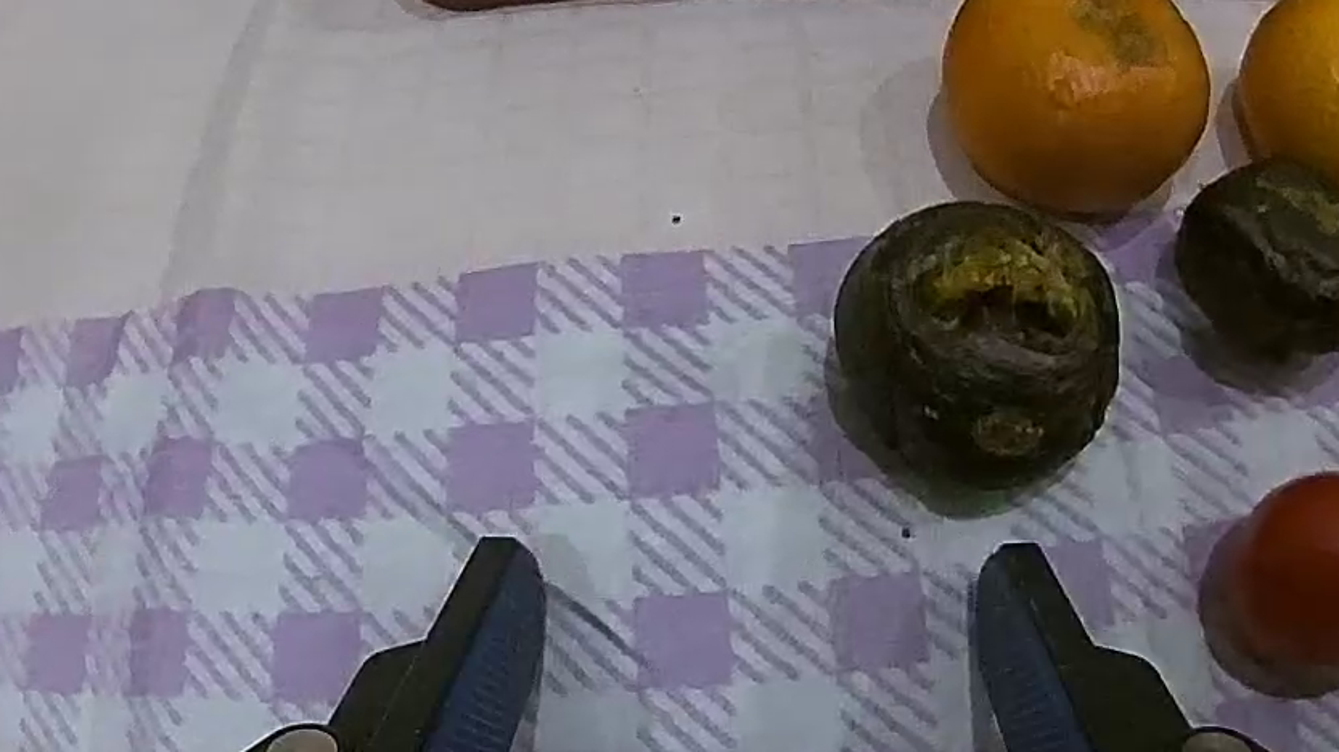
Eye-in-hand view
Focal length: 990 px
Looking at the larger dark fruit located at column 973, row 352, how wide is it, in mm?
38

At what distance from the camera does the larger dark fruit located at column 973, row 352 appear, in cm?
11.9

